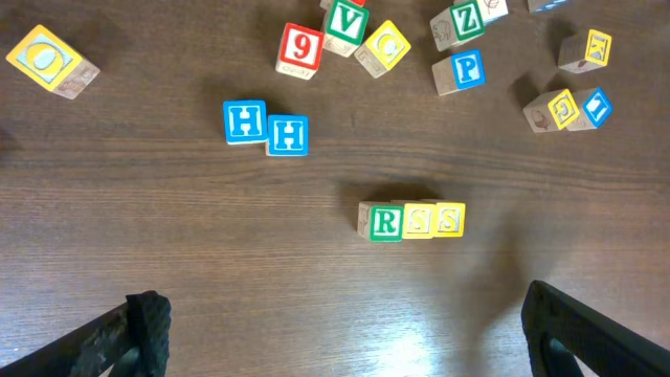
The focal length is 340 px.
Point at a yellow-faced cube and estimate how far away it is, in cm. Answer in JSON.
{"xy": [447, 226], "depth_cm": 30.5}
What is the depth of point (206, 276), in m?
0.281
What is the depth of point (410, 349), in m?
0.339
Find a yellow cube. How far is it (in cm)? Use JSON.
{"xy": [43, 56], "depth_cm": 21.5}
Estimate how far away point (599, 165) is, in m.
0.391
